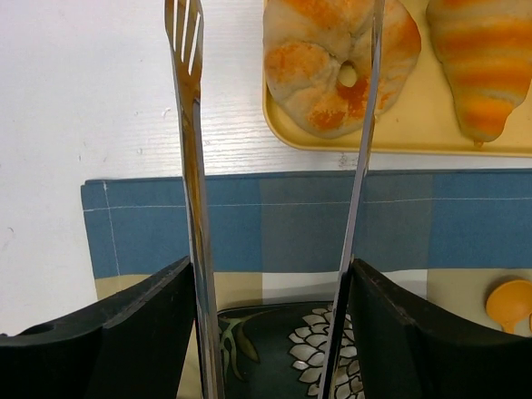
- How far back from the lens is the tray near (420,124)?
1) 12.4 centimeters
2) 27.0 centimeters
- 2)
- Along the approach vector, what's the offset from the TCP to the bread near (313,36)?
1) 7.3 centimeters
2) 1.8 centimeters
3) 3.6 centimeters
4) 14.7 centimeters
- 4)
- hand lined up w/ the bread near (313,36) to within 1 centimeter?
1) Yes
2) No
- 2)
